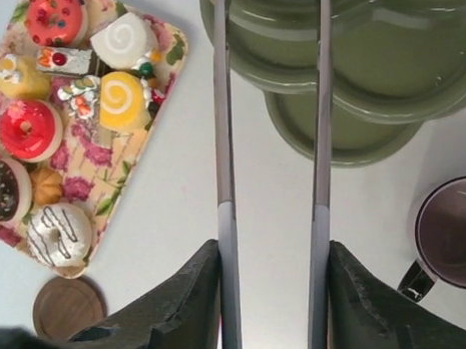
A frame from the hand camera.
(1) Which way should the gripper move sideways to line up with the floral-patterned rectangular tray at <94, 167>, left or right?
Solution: left
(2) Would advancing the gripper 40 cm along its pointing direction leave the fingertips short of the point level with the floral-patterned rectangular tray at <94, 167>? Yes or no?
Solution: no
